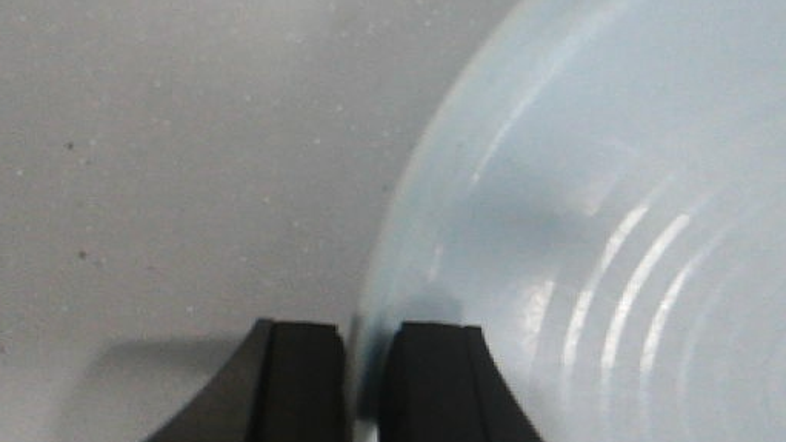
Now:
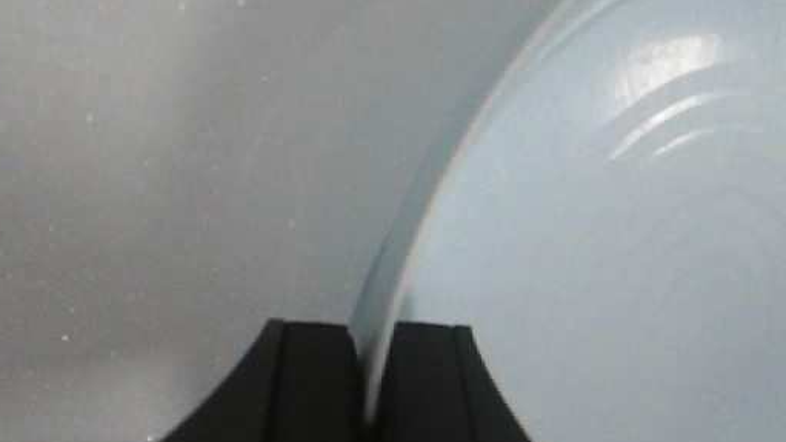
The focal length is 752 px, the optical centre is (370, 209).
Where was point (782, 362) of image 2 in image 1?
out of view
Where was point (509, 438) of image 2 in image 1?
on the gripper
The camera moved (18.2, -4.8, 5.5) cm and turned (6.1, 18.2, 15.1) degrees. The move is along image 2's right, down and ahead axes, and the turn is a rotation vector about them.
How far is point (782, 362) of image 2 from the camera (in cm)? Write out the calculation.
In image 1: out of view, so can't triangulate
Depth by eye ≈ 18.3 cm
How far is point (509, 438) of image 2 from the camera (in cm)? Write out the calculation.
In image 1: it moves with the camera, so can't triangulate
Depth by eye ≈ 8.8 cm
